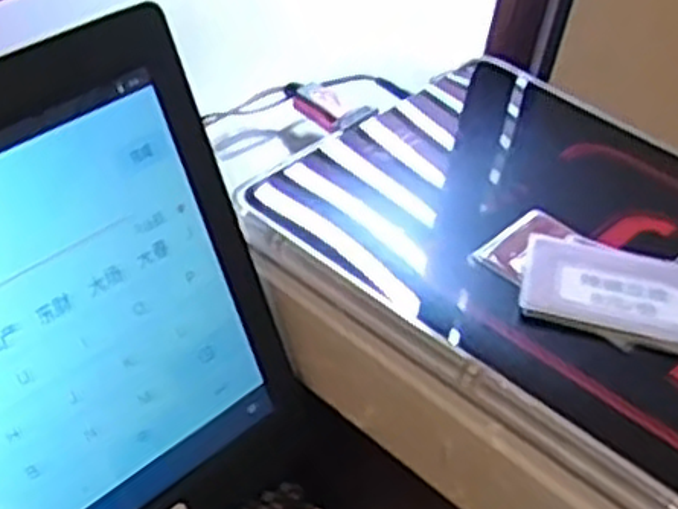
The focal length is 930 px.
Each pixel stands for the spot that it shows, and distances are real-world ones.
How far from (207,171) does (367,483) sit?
323 mm

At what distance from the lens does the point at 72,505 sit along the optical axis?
1.390 feet

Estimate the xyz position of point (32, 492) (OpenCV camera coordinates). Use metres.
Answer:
(-0.143, 0.111, 0.411)

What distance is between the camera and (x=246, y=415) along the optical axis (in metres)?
0.497

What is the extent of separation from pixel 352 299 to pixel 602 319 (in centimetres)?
12.1

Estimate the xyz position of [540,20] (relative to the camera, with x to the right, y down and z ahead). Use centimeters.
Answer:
(30.1, -34.7, 152.2)

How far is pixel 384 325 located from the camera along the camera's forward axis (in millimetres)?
468

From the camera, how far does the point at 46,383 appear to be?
1.367 feet

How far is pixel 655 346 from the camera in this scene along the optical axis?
0.457 metres

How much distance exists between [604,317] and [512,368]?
49 millimetres

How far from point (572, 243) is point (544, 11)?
1.072 meters

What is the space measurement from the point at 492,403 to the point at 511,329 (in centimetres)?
4.0

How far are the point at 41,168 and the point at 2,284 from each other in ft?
0.182

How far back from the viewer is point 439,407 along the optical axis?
454 millimetres

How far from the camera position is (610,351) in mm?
453

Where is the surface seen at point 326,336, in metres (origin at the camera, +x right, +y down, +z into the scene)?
(-0.007, 0.044, 0.491)

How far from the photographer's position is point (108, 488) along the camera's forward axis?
0.437m

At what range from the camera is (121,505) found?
44.3 centimetres
